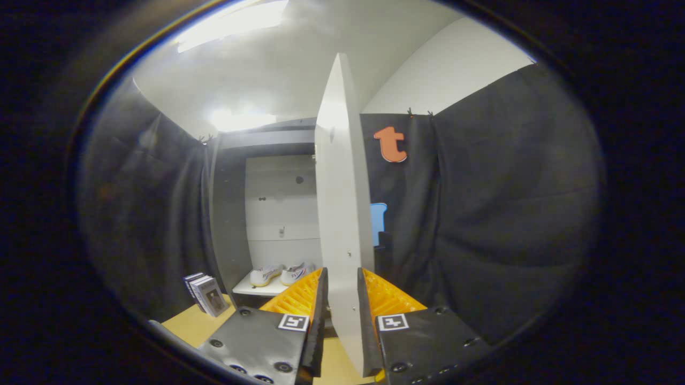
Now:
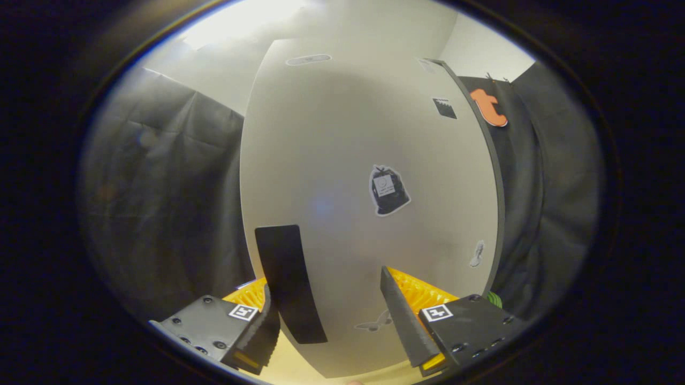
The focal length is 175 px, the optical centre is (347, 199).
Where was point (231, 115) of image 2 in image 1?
[183, 136]
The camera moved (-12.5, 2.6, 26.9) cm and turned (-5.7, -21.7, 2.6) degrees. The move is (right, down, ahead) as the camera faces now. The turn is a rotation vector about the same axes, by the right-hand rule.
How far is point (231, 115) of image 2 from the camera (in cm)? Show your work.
Match in image 1: (183, 136)
Lens distortion: too large to triangulate
Estimated depth ≈ 71.1 cm
